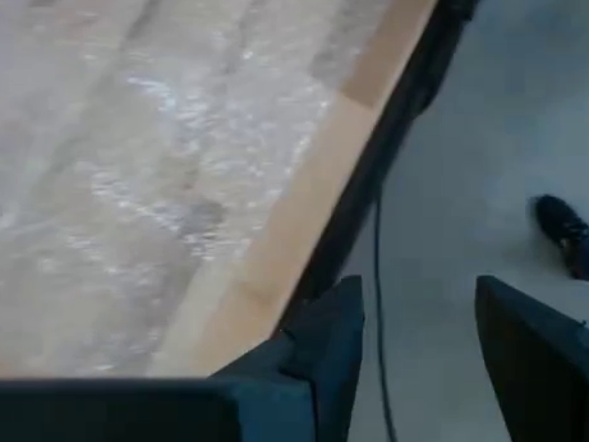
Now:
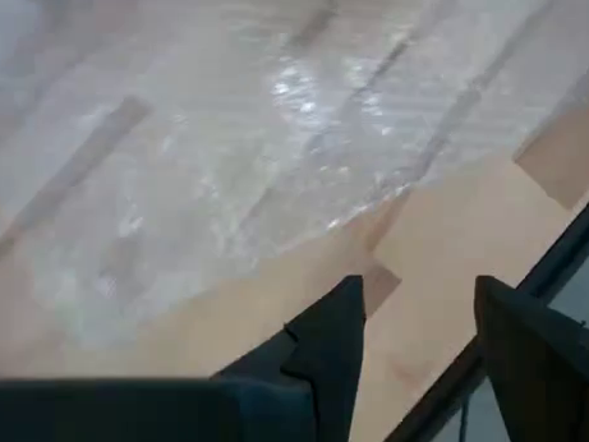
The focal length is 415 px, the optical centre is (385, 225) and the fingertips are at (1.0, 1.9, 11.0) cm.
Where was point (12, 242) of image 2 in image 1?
out of view
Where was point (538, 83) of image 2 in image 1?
[310, 0]
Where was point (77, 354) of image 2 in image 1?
out of view
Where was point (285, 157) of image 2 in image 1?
[69, 102]
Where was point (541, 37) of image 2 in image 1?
out of view
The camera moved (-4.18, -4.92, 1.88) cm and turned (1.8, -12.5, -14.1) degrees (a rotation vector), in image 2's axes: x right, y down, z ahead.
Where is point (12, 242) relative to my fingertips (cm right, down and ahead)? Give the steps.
Match in image 1: out of view, so can't triangulate
Depth ≈ 21.7 cm
Right of the camera ≈ -19.8 cm
Down from the camera ≈ 0.9 cm
From the fingertips = (right, down, depth) − fingertips = (-19.8, 0.9, 21.7) − (1.0, 1.9, 11.0) = (-20.8, -1.0, 10.7) cm
Would closing now pinch that exact spot? no
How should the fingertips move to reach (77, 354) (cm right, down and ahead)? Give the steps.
Match in image 1: out of view, so can't triangulate
Depth ≈ 22.2 cm
Right of the camera ≈ -16.7 cm
Down from the camera ≈ 7.0 cm
From the fingertips = (right, down, depth) − fingertips = (-16.7, 7.0, 22.2) − (1.0, 1.9, 11.0) = (-17.7, 5.1, 11.2) cm
Would closing now pinch that exact spot? no
